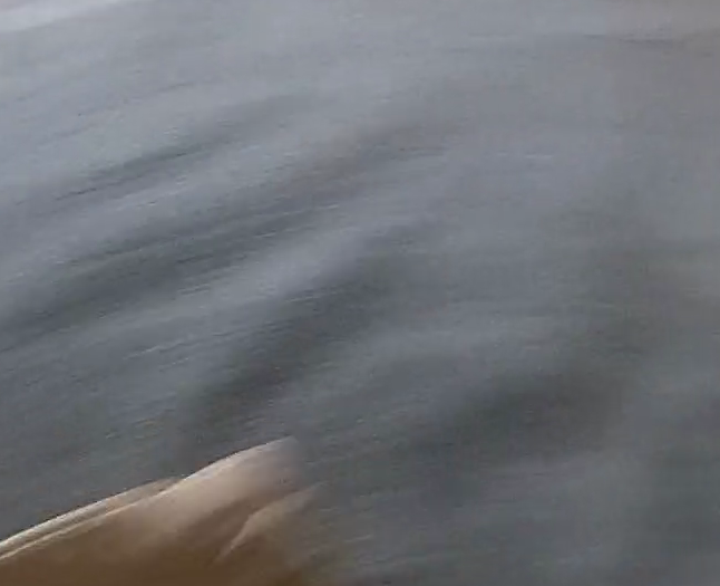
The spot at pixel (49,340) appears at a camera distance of twenty-one centimetres.
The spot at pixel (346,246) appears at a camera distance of twenty-three centimetres.
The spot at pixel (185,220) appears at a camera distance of twenty-four centimetres.
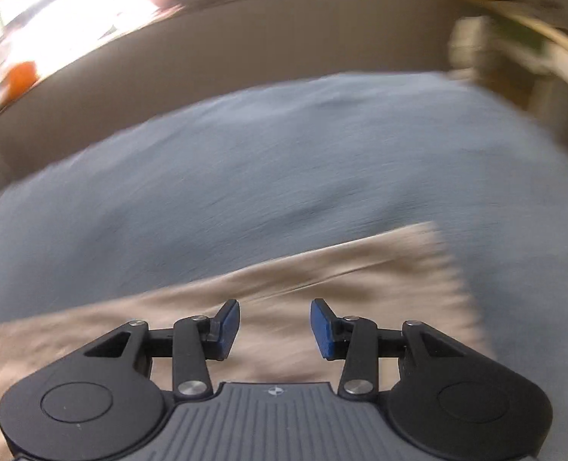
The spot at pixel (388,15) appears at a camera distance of seventy-six centimetres.
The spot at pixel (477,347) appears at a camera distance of fourteen centimetres.
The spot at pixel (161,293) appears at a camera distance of nineteen centimetres.
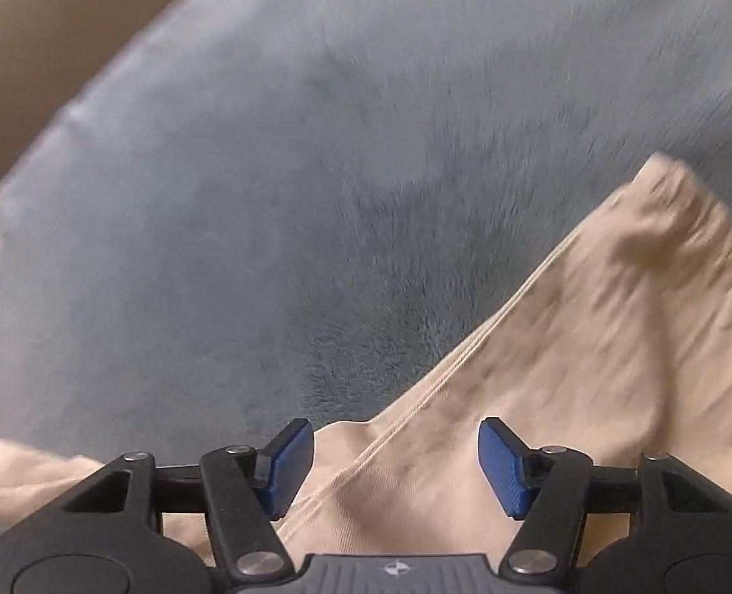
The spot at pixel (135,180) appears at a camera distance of thirty-two centimetres.
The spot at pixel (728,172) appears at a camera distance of seventeen centimetres.
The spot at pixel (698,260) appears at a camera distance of seventeen centimetres.
